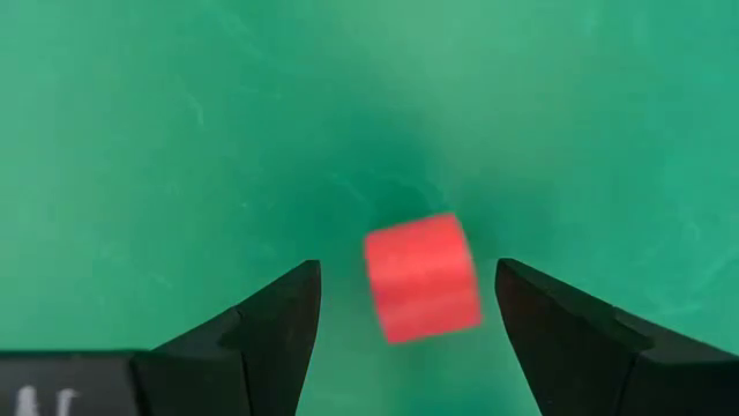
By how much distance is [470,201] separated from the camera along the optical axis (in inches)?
4.42

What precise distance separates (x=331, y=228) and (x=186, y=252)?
0.05 metres

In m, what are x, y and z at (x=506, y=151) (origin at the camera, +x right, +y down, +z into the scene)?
(0.040, -0.017, 0.109)

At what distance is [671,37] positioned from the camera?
103mm

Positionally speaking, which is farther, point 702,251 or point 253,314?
point 702,251

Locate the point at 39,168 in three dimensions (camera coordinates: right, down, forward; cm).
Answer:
(-10.0, -1.3, 11.1)

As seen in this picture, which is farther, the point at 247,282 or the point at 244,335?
the point at 247,282

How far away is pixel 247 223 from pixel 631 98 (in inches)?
4.66

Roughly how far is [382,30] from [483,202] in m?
0.06

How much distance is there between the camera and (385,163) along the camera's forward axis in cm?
11.0

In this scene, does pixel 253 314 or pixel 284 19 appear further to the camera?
pixel 284 19

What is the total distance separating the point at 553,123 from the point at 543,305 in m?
0.06

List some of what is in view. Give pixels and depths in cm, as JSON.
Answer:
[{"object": "red block", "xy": [422, 277], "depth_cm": 8.9}]

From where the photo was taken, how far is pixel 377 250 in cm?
9.3

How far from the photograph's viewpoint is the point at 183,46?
0.342 feet

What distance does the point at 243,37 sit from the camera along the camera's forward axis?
0.340ft

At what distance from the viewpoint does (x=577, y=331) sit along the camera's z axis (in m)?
0.07

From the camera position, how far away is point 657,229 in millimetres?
113
